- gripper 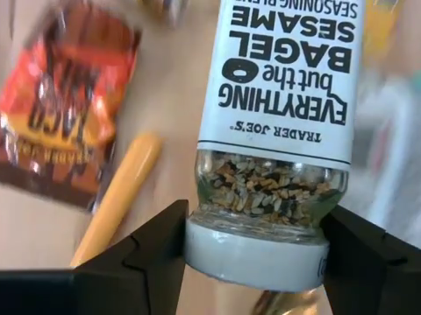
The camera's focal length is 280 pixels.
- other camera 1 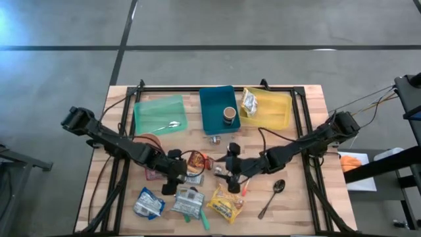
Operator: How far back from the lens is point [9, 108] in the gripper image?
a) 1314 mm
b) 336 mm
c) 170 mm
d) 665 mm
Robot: c
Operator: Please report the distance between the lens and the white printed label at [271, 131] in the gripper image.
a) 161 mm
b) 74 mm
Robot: b
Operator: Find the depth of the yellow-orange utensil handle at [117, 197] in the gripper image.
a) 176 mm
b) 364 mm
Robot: a
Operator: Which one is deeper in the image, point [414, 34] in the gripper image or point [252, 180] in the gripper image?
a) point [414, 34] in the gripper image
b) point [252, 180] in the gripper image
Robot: a
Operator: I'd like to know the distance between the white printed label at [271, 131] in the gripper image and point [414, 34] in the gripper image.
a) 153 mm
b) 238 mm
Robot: b
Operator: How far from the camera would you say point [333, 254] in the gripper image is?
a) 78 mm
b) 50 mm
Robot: a
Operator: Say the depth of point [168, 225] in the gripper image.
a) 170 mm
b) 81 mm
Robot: b
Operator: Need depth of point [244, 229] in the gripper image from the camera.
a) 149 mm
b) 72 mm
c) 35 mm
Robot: b
